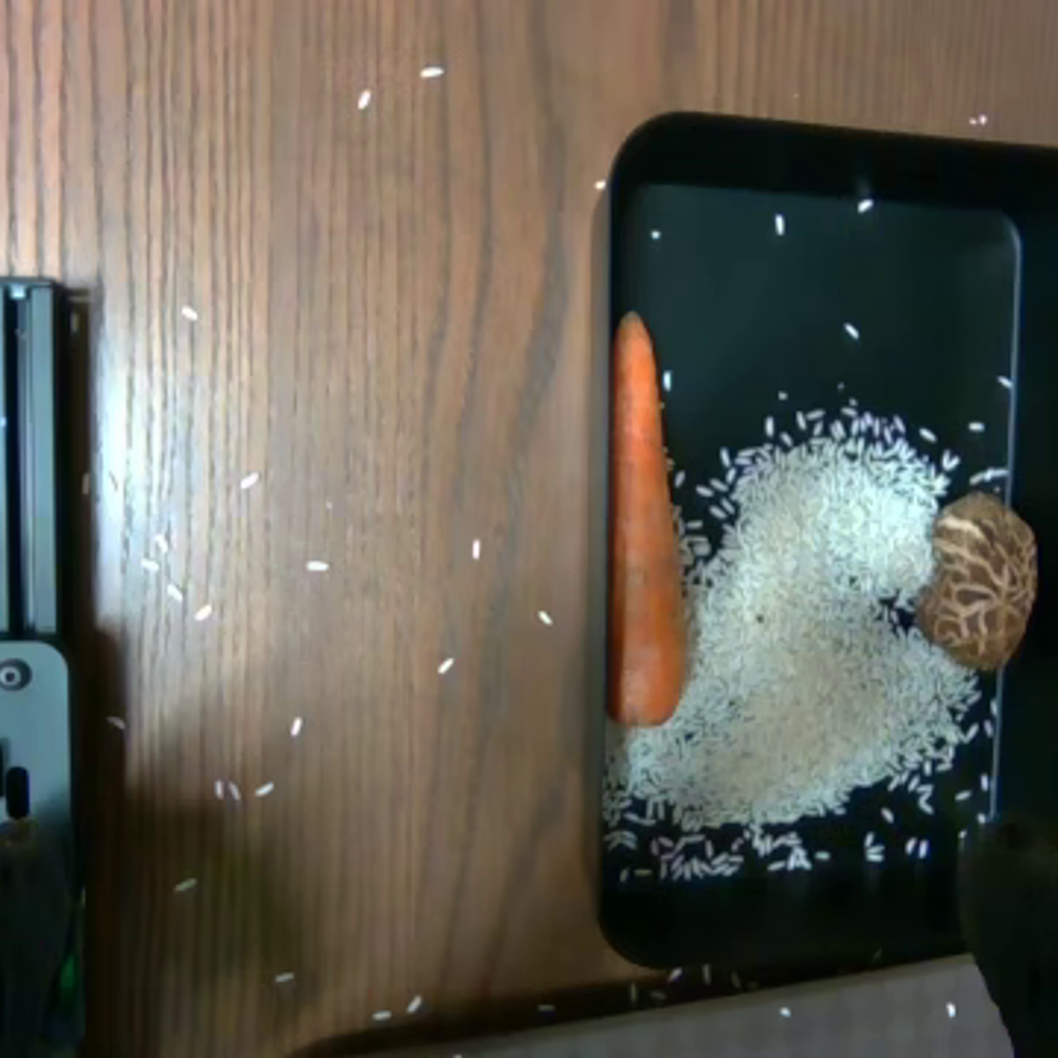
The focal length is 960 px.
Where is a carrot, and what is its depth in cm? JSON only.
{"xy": [648, 589], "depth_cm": 30.9}
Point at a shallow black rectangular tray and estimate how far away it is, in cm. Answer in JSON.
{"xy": [968, 274], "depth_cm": 35.1}
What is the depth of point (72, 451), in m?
0.293
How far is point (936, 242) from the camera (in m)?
0.347
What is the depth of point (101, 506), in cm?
29.8
